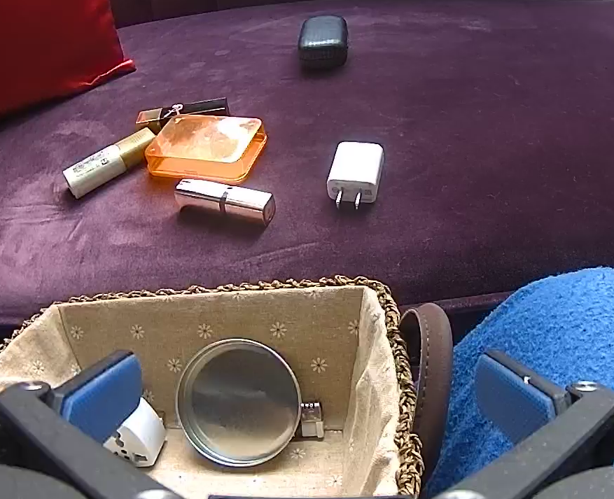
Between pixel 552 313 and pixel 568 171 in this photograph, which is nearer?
pixel 552 313

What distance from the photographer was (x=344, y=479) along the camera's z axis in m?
0.26

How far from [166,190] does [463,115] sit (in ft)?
0.78

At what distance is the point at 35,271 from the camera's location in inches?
13.41

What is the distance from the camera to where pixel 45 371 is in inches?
11.50

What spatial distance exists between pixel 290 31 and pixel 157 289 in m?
0.35

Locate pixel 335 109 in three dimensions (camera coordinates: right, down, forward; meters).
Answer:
(0.024, -0.115, 0.419)

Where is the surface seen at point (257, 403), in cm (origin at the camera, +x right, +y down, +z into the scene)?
(-2.9, 9.1, 29.9)

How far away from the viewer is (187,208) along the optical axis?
1.175ft

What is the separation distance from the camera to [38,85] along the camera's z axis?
1.590ft

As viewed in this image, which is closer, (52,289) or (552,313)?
(552,313)

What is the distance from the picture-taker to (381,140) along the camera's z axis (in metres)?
0.38

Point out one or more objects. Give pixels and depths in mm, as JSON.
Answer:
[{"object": "white charger", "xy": [356, 171], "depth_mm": 337}, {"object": "lined wicker basket", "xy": [379, 374], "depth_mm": 231}, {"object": "pink lipstick", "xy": [225, 202], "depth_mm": 335}, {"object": "white travel adapter", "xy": [137, 437], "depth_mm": 278}, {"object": "orange box", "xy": [207, 146], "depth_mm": 369}, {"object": "cream stick", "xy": [106, 164], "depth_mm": 381}]

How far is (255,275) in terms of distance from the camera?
318 mm

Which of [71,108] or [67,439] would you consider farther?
[71,108]

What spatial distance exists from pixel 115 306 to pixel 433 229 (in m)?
0.20

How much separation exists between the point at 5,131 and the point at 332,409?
1.426ft

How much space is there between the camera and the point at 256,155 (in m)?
0.38
